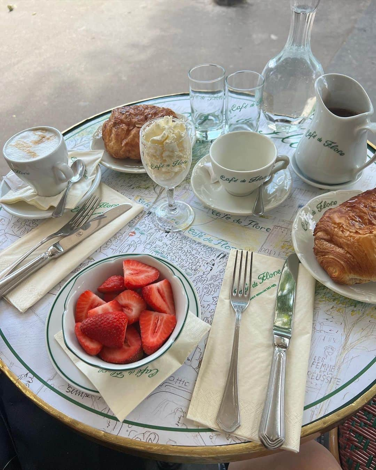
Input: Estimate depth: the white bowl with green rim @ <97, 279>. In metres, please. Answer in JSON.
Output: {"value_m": 0.529}
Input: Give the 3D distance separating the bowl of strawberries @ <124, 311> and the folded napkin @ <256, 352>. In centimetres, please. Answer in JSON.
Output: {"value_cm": 13.1}
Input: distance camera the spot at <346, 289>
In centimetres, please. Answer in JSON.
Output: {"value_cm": 54.4}
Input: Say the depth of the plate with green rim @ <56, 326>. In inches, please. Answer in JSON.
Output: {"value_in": 20.7}
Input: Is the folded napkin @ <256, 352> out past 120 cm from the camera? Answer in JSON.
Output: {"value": false}
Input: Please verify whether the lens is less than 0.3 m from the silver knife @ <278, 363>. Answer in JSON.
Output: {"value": false}
